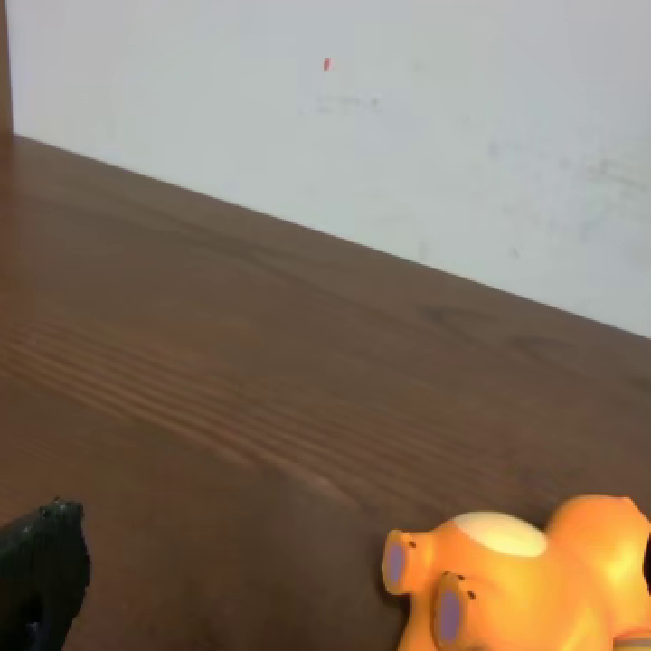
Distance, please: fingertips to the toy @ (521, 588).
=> roughly 149 millimeters
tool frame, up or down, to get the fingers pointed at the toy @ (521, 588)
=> down
